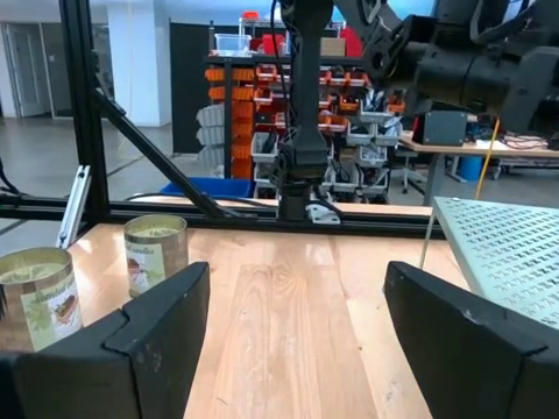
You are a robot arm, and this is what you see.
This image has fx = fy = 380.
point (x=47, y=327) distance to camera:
34.2 centimeters
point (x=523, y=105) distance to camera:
26.2 centimeters
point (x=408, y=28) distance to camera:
37.5 centimeters
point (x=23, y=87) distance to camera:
473.4 centimeters
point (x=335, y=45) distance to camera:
213.9 centimeters
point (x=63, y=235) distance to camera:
58.9 centimeters
